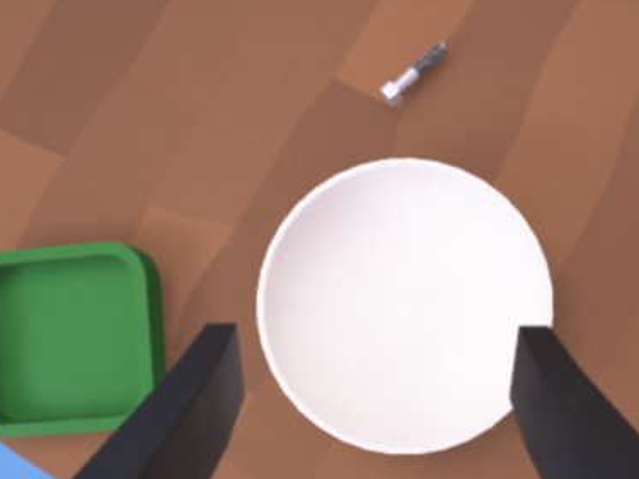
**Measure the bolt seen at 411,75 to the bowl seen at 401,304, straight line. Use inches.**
5.3 inches

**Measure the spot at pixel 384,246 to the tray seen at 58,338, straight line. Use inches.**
8.3 inches

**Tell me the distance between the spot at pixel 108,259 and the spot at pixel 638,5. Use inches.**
14.0 inches

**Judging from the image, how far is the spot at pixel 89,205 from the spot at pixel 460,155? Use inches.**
9.2 inches

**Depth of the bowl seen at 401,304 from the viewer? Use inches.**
12.8 inches

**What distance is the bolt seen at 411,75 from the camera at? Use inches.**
13.2 inches

